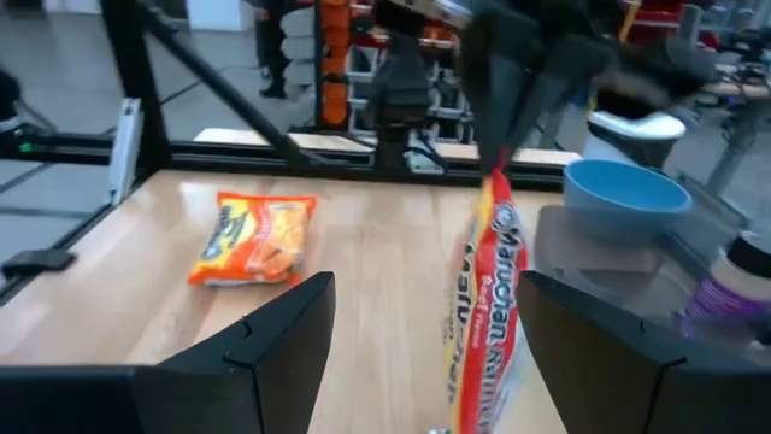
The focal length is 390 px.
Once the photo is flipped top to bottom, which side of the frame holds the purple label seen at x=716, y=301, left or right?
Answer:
Right.
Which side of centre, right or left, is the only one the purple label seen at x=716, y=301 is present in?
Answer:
Right.
